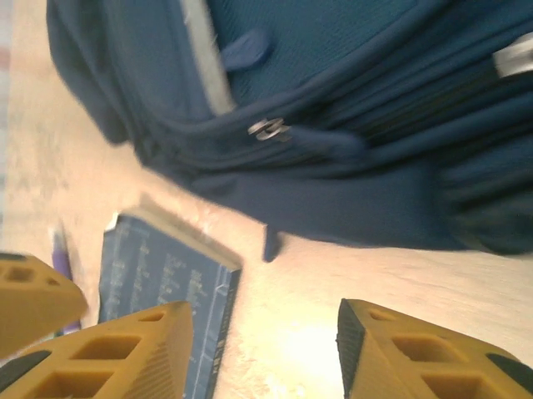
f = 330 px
Query: What's the sideways correction so the jaws line up with the dark-blue book located at 158,283?
A) 8.2 centimeters to the left
B) 8.2 centimeters to the right
Result: A
Query: What advance is still needed to bring the fingertips level with the student bag located at 358,100?
A) 4.3 centimeters
B) 8.1 centimeters
Result: A
Query: need to line up on the student bag located at 358,100, how much each way
A) 3.0 centimeters to the left, 5.3 centimeters up
B) 3.0 centimeters to the right, 5.3 centimeters down
C) 3.0 centimeters to the right, 5.3 centimeters up
D) 3.0 centimeters to the left, 5.3 centimeters down
Result: C
Query: How far forward until the jaws are level with the dark-blue book located at 158,283?
A) 12.2 centimeters
B) 5.9 centimeters
Result: A
